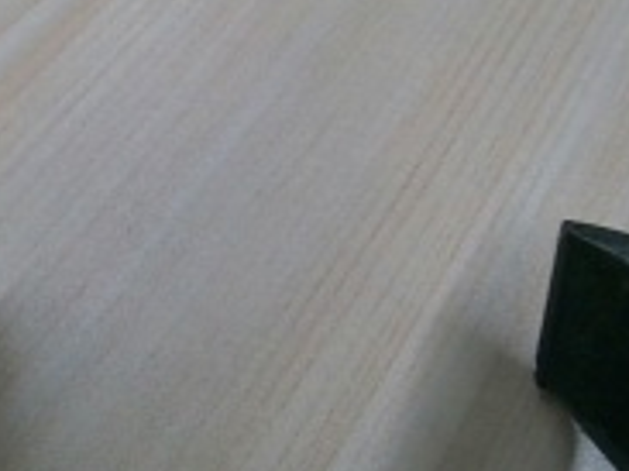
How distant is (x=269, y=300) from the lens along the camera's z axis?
0.11 meters

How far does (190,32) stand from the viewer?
0.13 m

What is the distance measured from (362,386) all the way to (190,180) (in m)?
0.04

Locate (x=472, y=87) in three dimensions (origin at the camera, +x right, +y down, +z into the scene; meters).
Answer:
(0.026, -0.025, 0.133)

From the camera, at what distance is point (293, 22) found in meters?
0.13

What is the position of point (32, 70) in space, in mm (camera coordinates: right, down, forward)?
(-49, -29, 122)

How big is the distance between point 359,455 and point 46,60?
82 millimetres

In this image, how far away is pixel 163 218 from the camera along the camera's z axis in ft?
0.37

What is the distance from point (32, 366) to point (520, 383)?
0.07 meters

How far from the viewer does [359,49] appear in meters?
0.13

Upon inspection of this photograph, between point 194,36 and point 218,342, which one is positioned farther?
point 194,36

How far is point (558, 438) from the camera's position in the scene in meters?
0.11

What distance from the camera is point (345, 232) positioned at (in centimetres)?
11.8

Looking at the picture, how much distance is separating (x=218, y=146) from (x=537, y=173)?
52 mm

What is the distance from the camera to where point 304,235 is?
0.12 metres

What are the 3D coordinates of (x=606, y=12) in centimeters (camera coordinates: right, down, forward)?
(5.2, -4.1, 14.6)

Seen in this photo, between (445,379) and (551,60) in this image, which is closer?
(445,379)

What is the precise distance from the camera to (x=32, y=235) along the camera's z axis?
0.11 m

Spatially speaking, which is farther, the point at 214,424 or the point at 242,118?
the point at 242,118
